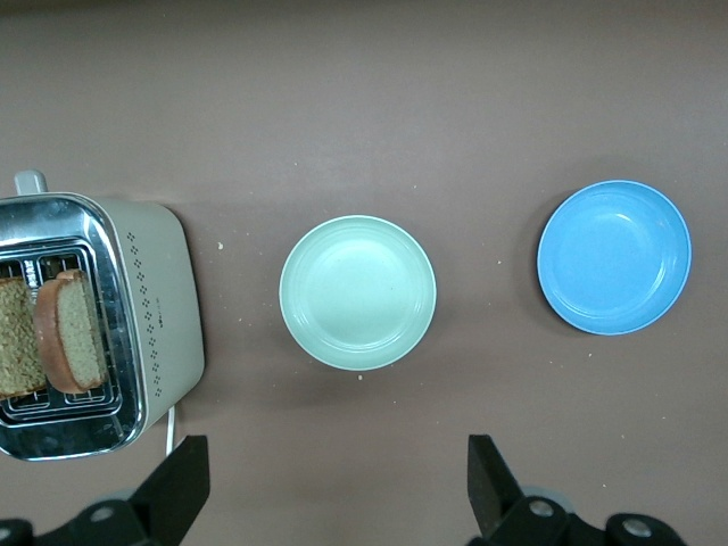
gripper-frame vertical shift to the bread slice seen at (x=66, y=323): Up: 0.006 m
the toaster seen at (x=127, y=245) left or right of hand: Left
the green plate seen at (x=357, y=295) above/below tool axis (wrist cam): Up: 0.003 m
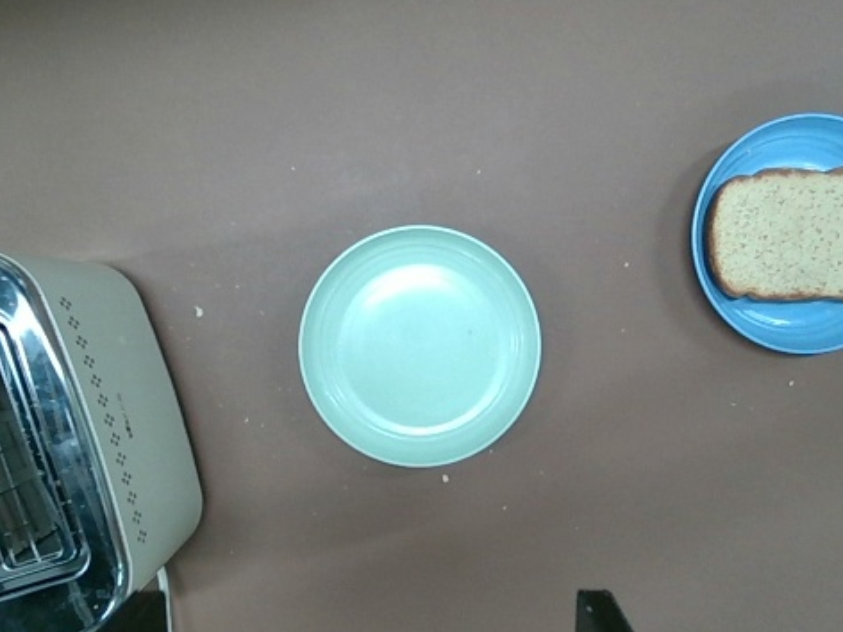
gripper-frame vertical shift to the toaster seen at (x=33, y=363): Up: 0.029 m
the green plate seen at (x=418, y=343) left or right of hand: Right
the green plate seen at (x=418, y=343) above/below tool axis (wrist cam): Up: 0.025 m
